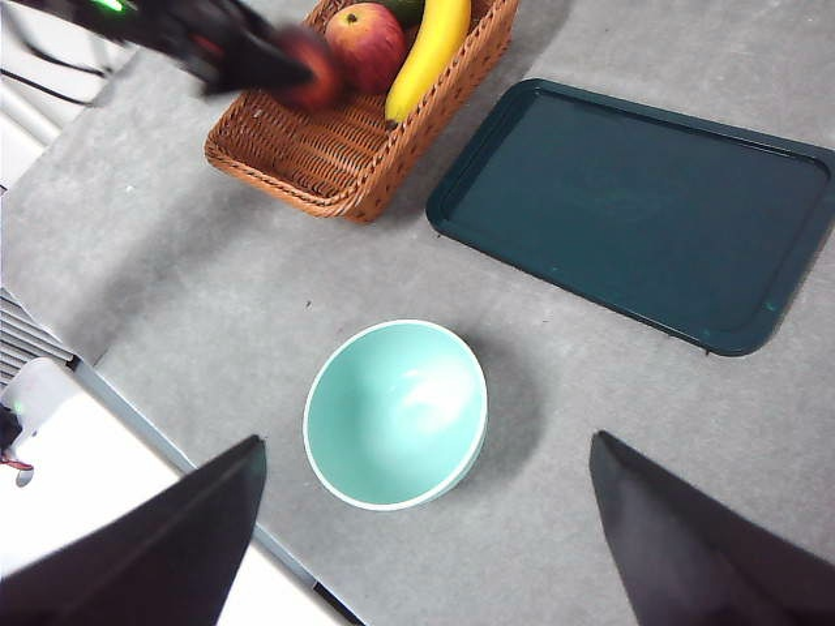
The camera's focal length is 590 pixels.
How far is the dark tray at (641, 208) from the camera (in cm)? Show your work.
Actual span ≈ 26.6 cm
Edge pixels: (481, 125), (810, 268)
Apparent span = √((810 − 481)² + (268 − 125)²) = 359 px
Distance from the camera = focal length × actual span / apparent span = 590 × 26.6 / 359 = 43.7 cm
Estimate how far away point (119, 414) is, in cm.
50.0
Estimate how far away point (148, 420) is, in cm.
48.3
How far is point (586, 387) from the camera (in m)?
0.379
